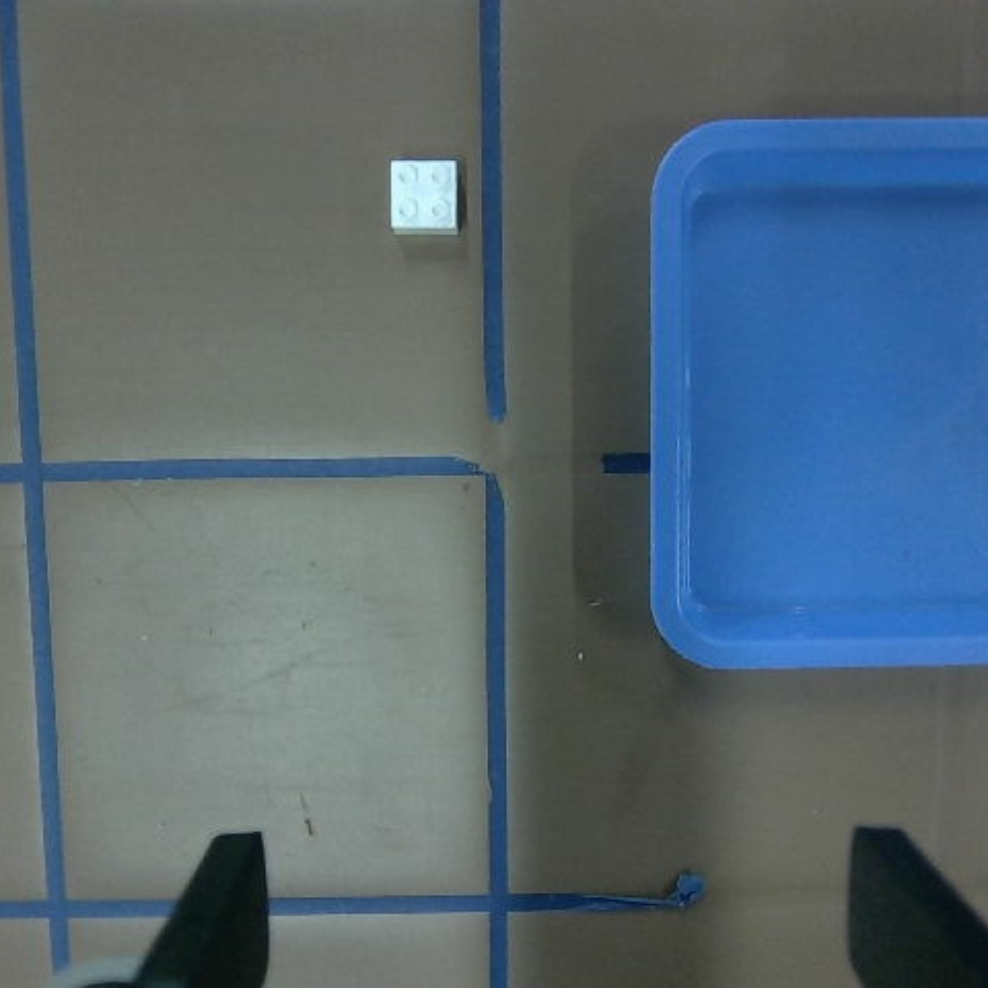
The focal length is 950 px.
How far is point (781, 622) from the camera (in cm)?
49.4
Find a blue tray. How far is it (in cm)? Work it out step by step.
Position in the image: (898, 303)
Opposite edges: (897, 120), (897, 663)
Size in the image = 663 - 120 = 543 px
Actual size: about 26.2 cm
Depth = focal length * actual size / size in the image = 950 * 26.2 / 543 = 45.8 cm
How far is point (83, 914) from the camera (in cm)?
52.0
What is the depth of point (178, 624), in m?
0.504
